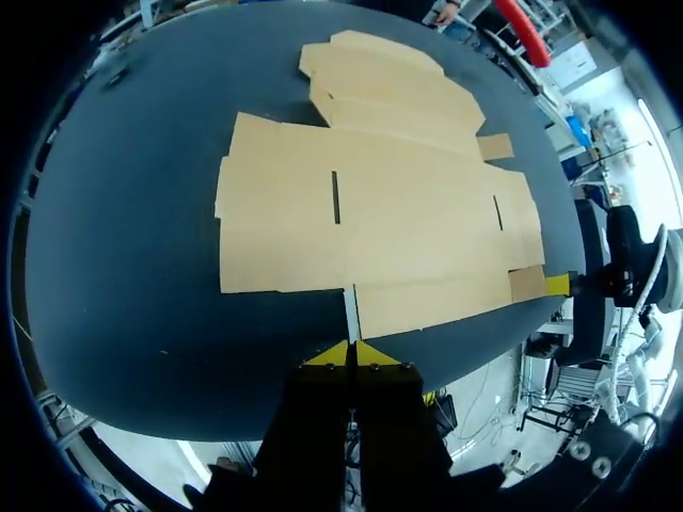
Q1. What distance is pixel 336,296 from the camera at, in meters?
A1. I'd say 0.158 meters.

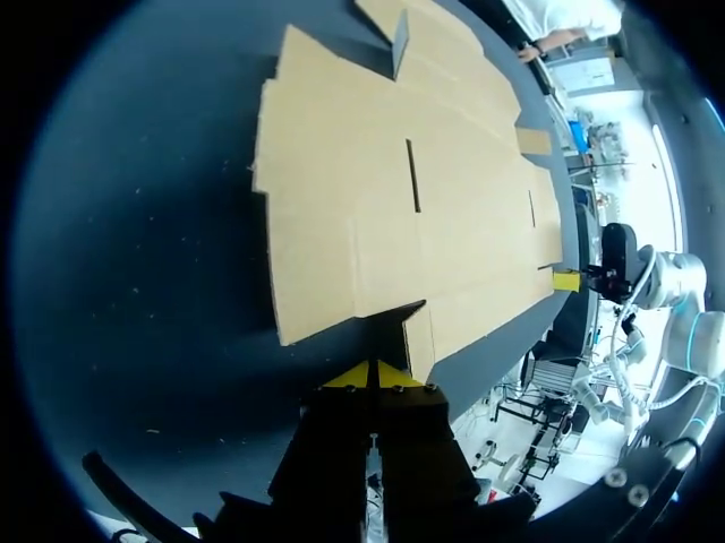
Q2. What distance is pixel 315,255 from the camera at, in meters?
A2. I'd say 0.088 meters.

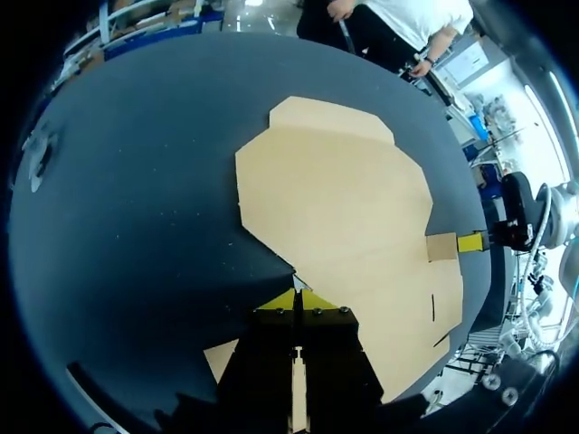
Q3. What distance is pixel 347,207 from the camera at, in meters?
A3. I'd say 0.183 meters.

